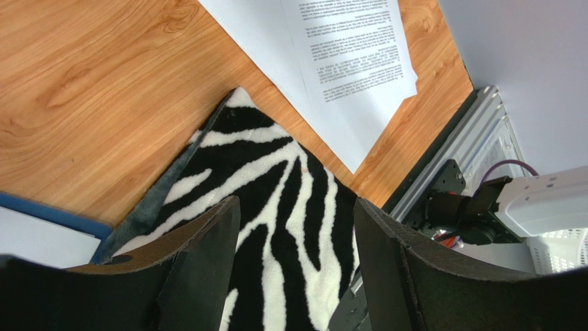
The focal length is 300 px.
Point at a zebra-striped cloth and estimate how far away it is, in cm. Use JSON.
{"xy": [276, 158], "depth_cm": 31.7}
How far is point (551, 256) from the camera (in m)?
0.673
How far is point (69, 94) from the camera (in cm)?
26.3
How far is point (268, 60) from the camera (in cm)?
35.7
